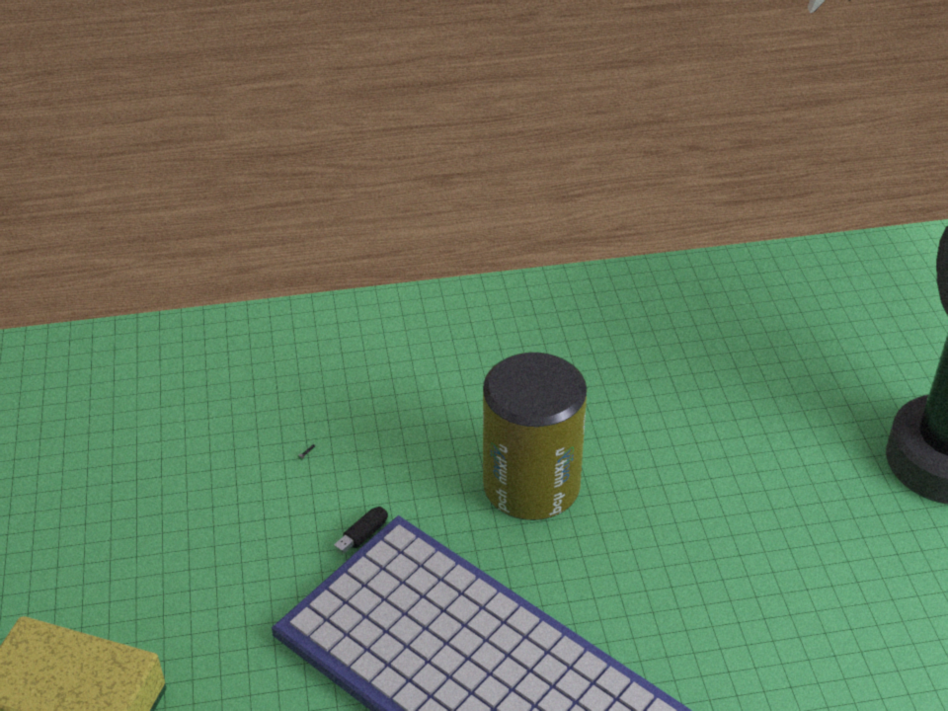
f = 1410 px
[request] Find the distance between the plug at x=361, y=529 and the camera.
[reply] 102.8 cm.
[request] The plug at x=361, y=529 and point x=196, y=227: distance?
[reply] 188.7 cm.
[request] What is the depth value of the can at x=533, y=434?
[reply] 98.0 cm.
[request] How far is it from point x=387, y=625 over to the can at x=533, y=434?
[reply] 16.5 cm.
[request] Camera-to-point x=376, y=630 range?
[reply] 95.9 cm.
[request] What depth would a depth sensor at the camera report for point x=417, y=612?
[reply] 96.9 cm.
[request] What is the depth value of point x=232, y=255?
[reply] 275.1 cm.
